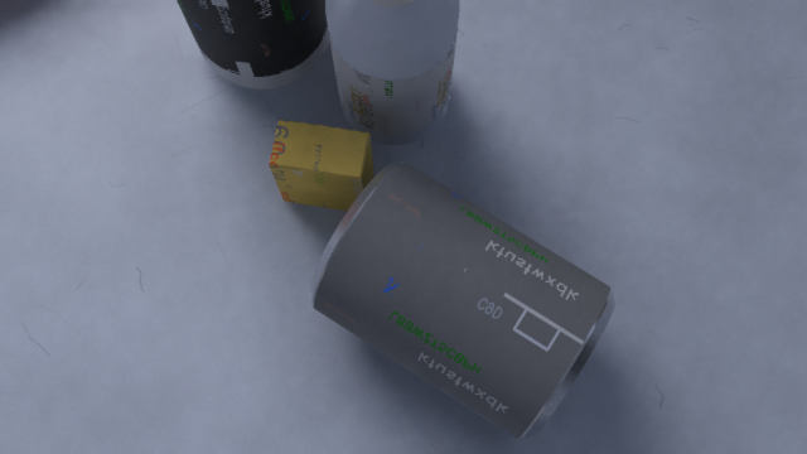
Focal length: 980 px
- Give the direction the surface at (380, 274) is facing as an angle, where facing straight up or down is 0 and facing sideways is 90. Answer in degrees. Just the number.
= 25
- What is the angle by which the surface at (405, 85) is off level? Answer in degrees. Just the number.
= 90
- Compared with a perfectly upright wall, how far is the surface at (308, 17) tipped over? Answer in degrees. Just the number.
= 0
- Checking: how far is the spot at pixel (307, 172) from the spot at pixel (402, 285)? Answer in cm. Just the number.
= 6.9
